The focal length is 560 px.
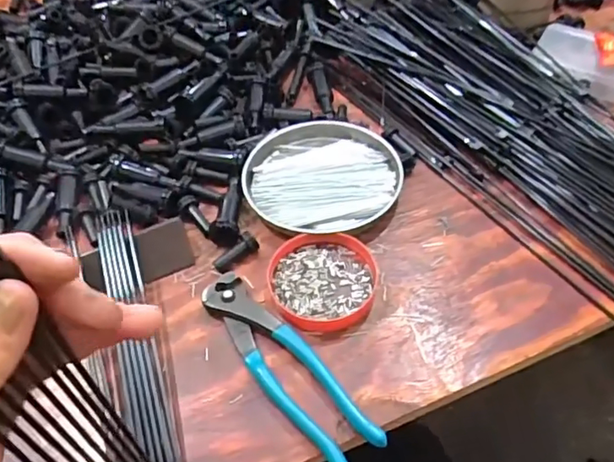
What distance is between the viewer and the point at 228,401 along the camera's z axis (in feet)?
1.232

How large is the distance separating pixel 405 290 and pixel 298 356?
3.89 inches

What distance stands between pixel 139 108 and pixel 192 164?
99 mm

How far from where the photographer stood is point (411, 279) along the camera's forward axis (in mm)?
431

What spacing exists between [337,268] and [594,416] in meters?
0.898

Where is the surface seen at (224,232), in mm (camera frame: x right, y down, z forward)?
(-66, 1, 449)

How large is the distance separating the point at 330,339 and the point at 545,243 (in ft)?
0.632

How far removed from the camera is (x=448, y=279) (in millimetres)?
432

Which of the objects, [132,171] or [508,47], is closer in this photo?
[132,171]

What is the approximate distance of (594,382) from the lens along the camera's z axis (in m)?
1.099

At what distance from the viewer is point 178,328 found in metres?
0.411

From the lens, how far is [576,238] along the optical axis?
1.471 ft

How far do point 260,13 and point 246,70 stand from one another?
0.091 metres

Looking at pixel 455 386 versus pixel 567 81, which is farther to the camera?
pixel 567 81

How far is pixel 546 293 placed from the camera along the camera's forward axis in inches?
16.19

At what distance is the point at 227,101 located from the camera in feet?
1.831

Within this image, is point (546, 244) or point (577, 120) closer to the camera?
point (546, 244)

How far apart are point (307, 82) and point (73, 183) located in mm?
257

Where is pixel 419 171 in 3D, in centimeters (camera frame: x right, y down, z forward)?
(10.0, -5.3, 50.2)

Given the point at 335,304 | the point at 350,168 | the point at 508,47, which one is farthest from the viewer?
the point at 508,47

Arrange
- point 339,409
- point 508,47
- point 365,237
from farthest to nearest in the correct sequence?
point 508,47 → point 365,237 → point 339,409

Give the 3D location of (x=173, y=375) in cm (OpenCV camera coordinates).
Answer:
(-9.2, 10.0, 39.0)

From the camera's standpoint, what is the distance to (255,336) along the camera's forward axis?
400 millimetres
